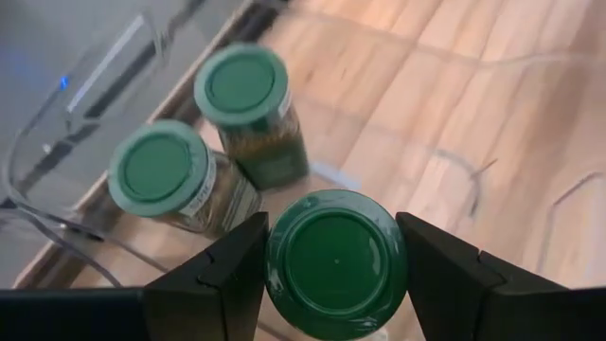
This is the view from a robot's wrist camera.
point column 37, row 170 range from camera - 26.0 centimeters.
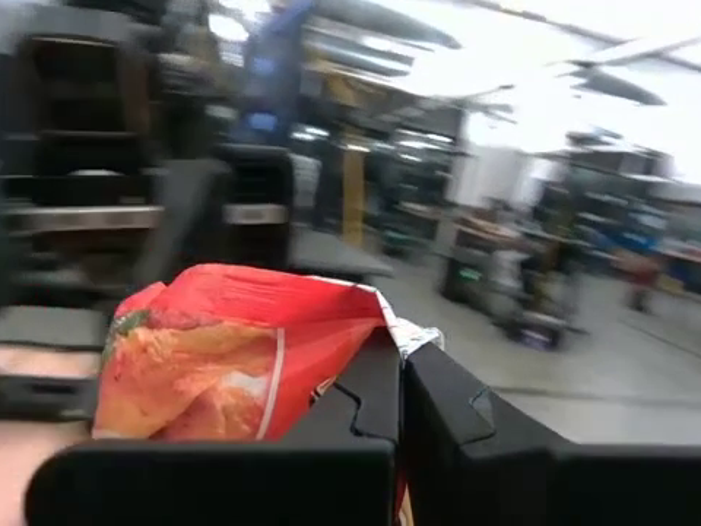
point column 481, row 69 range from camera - 429.2 centimeters.
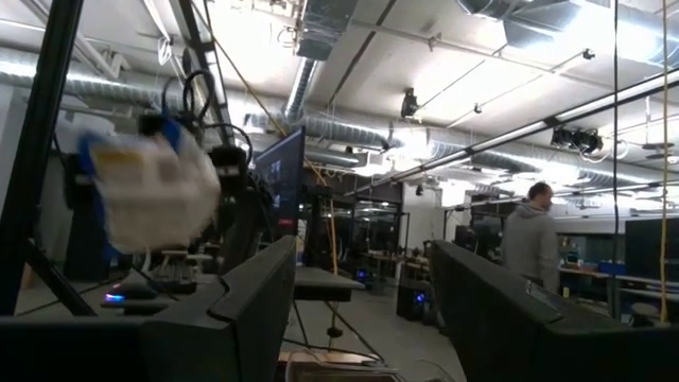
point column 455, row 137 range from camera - 436.7 centimeters.
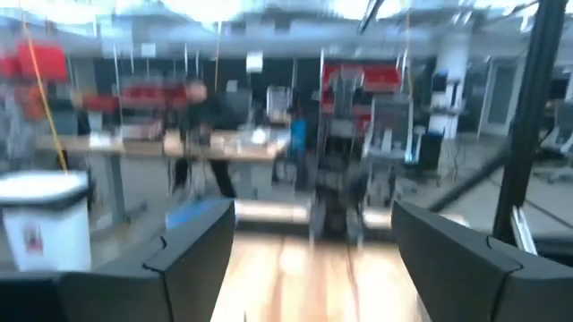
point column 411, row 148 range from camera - 333.7 centimeters.
